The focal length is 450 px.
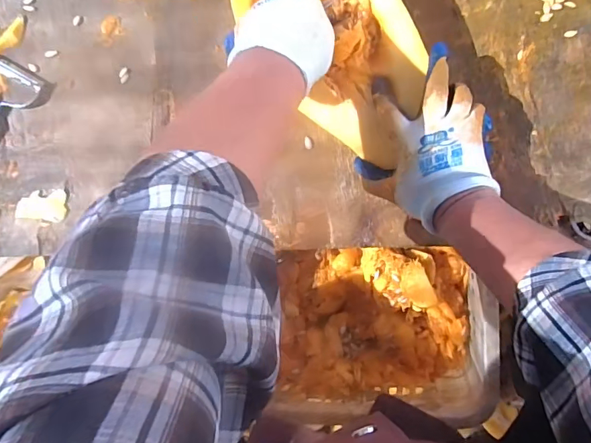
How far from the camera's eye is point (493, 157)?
1.559 ft

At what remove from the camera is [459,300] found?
0.593m

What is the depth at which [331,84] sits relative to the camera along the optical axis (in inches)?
18.18

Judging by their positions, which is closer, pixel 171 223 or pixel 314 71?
pixel 171 223

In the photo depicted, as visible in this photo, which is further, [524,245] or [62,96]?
[62,96]

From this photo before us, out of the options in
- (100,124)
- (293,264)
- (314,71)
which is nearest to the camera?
(314,71)

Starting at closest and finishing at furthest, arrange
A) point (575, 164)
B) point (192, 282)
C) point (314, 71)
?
1. point (192, 282)
2. point (314, 71)
3. point (575, 164)

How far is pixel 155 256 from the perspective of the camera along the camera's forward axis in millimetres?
248

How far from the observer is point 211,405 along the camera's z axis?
0.209m

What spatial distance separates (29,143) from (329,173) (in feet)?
1.194

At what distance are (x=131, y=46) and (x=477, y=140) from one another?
0.433 m

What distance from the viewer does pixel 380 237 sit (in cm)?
52.1

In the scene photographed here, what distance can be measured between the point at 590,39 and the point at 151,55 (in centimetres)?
51.5

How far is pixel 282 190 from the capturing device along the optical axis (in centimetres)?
54.4

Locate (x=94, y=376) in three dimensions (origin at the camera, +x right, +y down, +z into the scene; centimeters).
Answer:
(-7.1, 5.6, 18.7)

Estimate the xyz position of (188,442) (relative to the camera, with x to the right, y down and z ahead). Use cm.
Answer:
(-3.8, 8.3, 18.8)

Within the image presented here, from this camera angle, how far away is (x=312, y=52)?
0.368 m

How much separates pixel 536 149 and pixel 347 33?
240 millimetres

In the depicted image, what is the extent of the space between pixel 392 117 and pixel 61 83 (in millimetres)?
421

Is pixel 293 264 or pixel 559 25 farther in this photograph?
pixel 293 264

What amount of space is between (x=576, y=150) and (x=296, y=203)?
12.64 inches

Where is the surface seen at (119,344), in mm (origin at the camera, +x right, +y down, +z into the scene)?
(-67, 48, 199)

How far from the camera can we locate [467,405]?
50.7cm
